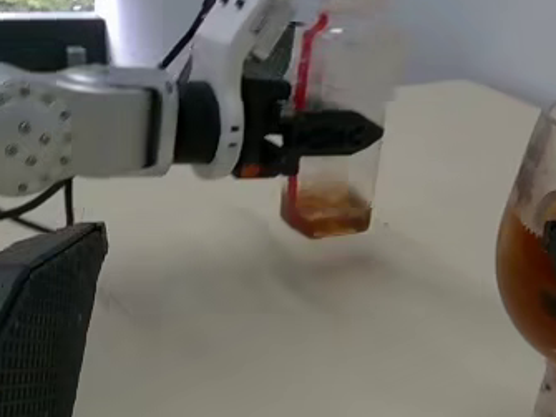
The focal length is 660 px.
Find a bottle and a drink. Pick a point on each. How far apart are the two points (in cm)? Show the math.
Bottle: at (347, 57), depth ~ 37.3 cm
Drink: at (326, 210), depth ~ 41.3 cm
Offset in the image plane ~ 8.9 cm
Depth offset = 41.3 - 37.3 = 4.0 cm
Straight-line distance = sqrt(offset in the image plane**2 + depth offset**2) = sqrt(8.9**2 + 4.0**2) = 9.8 cm
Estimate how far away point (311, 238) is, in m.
0.424
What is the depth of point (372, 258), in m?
0.430
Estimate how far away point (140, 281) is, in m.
0.393
